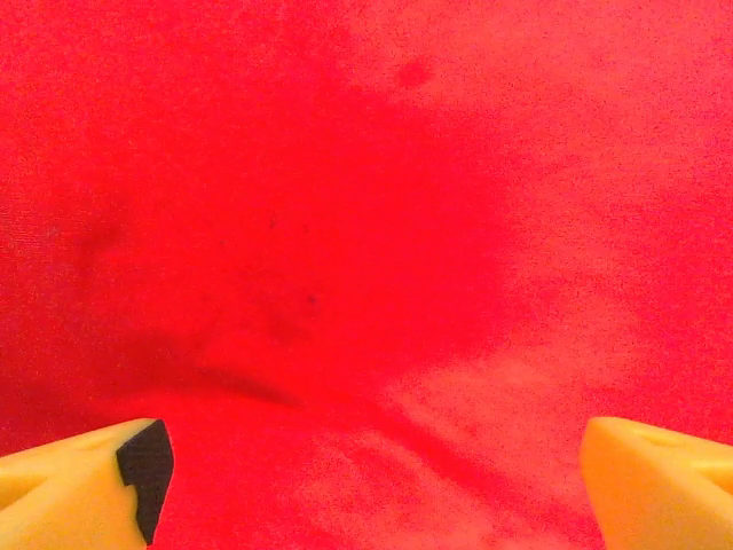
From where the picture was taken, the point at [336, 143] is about 14.3 cm away.
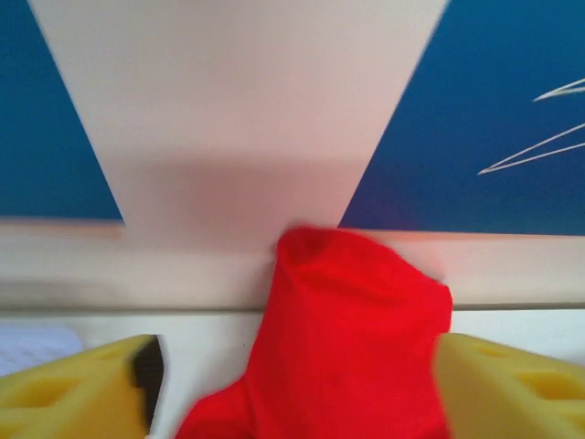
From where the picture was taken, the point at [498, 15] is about 11.3 cm away.
